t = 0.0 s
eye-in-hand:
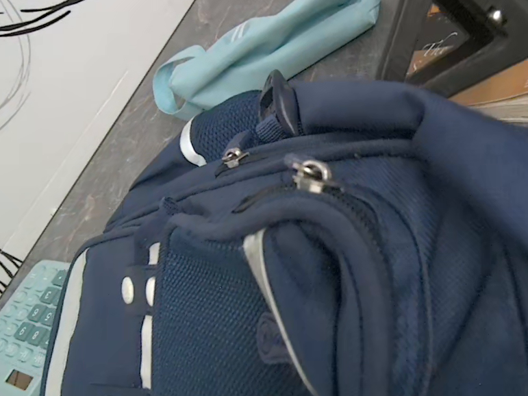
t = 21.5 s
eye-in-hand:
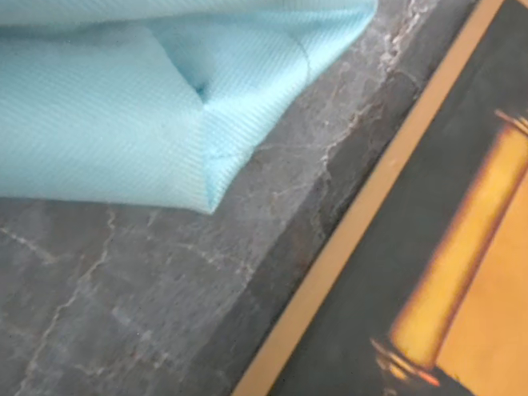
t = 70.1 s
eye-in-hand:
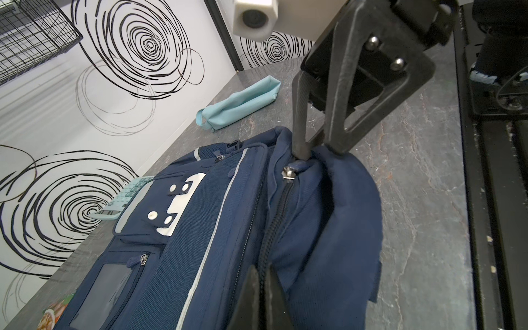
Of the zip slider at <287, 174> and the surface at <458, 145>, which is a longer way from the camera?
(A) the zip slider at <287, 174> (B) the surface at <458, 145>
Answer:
(B)
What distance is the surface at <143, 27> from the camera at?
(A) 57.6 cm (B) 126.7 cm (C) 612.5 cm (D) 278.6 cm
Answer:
(A)
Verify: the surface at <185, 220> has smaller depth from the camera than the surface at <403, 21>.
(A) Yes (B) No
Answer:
(B)
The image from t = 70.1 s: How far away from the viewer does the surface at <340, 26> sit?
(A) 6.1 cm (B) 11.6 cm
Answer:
(B)
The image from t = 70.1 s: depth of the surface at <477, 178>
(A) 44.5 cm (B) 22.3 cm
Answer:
(B)
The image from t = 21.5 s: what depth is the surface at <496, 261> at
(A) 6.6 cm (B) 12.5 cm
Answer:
(B)
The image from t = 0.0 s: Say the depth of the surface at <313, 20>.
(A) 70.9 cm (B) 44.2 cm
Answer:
(B)
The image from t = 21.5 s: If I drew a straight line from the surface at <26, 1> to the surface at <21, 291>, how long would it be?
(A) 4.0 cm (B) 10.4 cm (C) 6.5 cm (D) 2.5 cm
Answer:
(C)
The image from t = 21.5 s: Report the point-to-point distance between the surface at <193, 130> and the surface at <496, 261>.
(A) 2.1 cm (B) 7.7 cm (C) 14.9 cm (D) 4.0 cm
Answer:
(B)
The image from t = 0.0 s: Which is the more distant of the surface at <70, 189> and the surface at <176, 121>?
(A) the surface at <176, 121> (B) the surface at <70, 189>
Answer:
(B)
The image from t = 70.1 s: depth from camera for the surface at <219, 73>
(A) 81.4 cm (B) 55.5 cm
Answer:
(A)
